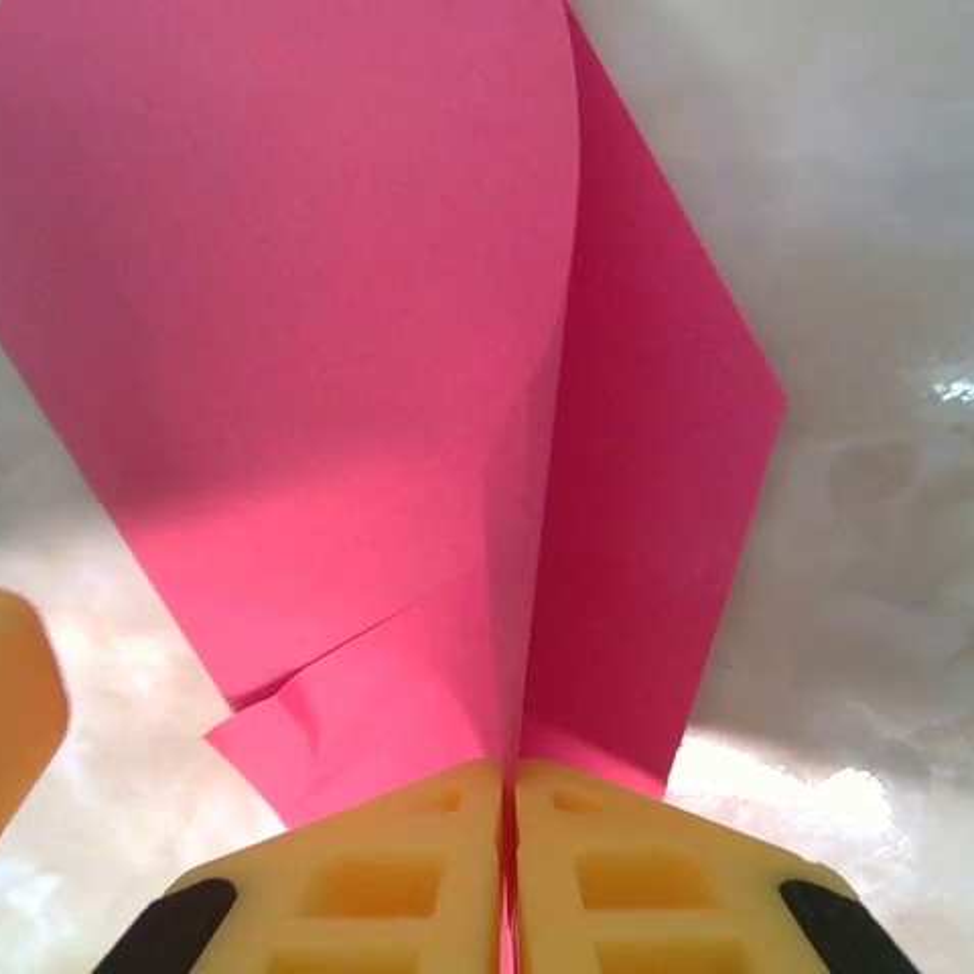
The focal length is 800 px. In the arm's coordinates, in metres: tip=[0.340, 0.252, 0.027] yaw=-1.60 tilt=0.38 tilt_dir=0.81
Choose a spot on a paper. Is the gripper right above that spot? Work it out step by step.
Paper: pixel (287, 252)
Spot straight below the gripper: (543, 734)
Error right in the image ≈ -0.034 m
Error up in the image ≈ 0.064 m
Image right, in the arm's axes = (cos(yaw), sin(yaw)) = (cos(-1.60), sin(-1.60)) = (-0.029, -1.000)
Image up, in the arm's axes = (-sin(yaw), cos(yaw)) = (1.000, -0.029)
Move = error right * image right + error up * image up = -0.034 * (-0.029, -1.000) + 0.064 * (1.000, -0.029) = (0.065, 0.032) m
Target = tip + move = (0.340, 0.252) + (0.065, 0.032) = (0.405, 0.284) m
Length of the move = sqrt(0.065^2 + 0.032^2) = 0.072 m
Lined up (within 0.02 m)? 0.072 >= 0.02, so no
